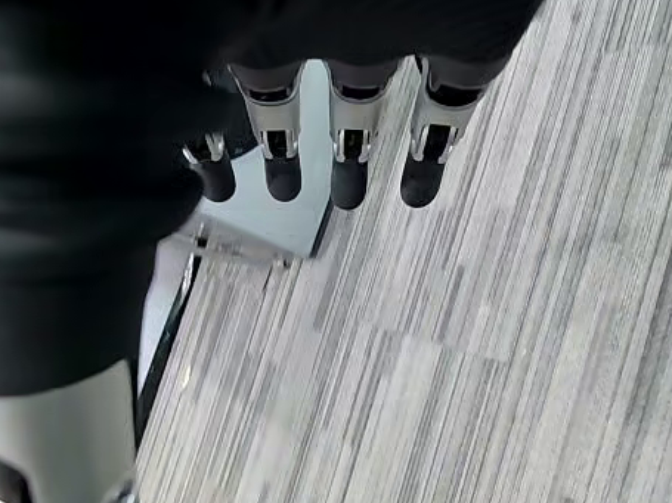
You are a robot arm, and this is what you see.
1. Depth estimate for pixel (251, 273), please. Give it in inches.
around 45.1 inches
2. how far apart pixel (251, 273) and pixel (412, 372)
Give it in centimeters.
around 53.1 centimeters
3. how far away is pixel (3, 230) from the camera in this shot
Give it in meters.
around 0.054 meters
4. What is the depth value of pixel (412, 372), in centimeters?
around 76.1 centimeters
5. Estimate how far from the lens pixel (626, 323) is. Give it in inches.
around 22.4 inches
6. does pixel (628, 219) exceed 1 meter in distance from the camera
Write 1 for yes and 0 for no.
0
